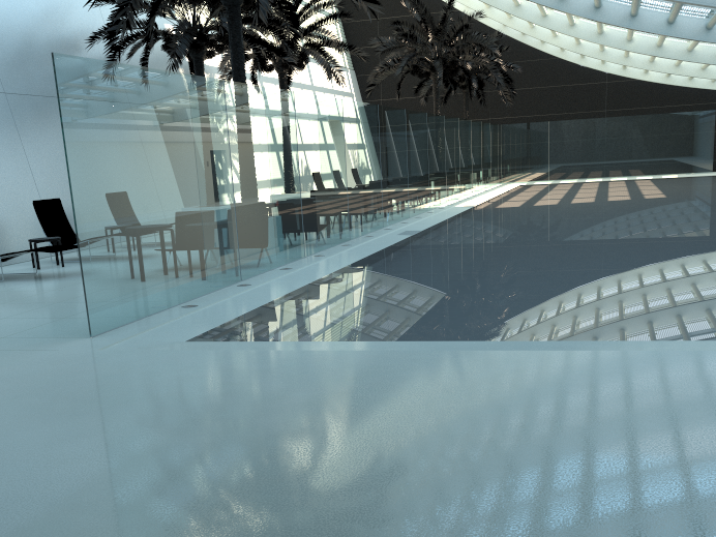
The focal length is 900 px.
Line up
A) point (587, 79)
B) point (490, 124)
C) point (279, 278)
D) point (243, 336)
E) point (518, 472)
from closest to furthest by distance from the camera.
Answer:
point (518, 472)
point (243, 336)
point (279, 278)
point (490, 124)
point (587, 79)

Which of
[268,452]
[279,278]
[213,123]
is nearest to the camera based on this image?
[268,452]

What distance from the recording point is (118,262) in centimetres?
947

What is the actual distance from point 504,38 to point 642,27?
19697mm

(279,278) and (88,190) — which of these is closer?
(88,190)

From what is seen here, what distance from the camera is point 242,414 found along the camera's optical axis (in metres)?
5.77

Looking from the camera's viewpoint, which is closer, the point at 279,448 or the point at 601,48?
the point at 279,448

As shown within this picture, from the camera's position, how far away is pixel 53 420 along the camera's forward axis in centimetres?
587

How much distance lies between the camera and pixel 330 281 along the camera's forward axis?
1242 cm

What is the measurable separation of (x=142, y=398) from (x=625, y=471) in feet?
11.4

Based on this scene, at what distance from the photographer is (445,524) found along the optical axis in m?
3.82

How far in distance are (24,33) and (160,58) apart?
6.24 m

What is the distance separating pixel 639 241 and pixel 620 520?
12.1 meters

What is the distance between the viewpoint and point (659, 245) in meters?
14.5

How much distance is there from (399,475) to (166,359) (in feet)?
12.1

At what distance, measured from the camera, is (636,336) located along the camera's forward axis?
773cm

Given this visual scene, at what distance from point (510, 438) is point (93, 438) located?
252 cm

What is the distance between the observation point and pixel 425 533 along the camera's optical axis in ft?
12.2

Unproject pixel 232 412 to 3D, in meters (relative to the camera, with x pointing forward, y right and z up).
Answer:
(5.84, -0.83, -0.94)

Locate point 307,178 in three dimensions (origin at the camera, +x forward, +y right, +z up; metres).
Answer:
(15.63, -0.85, 1.48)

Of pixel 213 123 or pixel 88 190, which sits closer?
pixel 88 190

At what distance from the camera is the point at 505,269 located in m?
12.7

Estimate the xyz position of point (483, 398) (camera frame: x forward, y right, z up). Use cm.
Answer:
(584, 82, -85)
